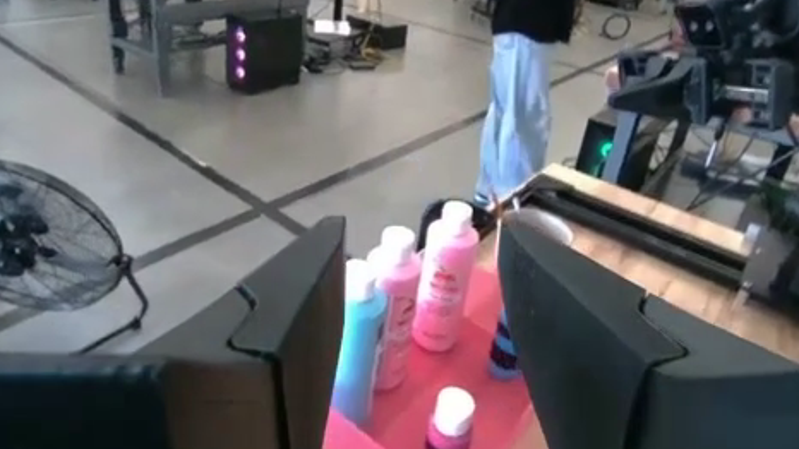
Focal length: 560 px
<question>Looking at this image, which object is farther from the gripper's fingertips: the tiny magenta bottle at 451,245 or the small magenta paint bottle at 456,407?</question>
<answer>The tiny magenta bottle</answer>
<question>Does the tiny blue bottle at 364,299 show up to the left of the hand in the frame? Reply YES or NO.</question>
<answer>YES</answer>
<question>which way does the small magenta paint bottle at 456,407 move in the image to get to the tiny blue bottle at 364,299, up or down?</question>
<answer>Up</answer>
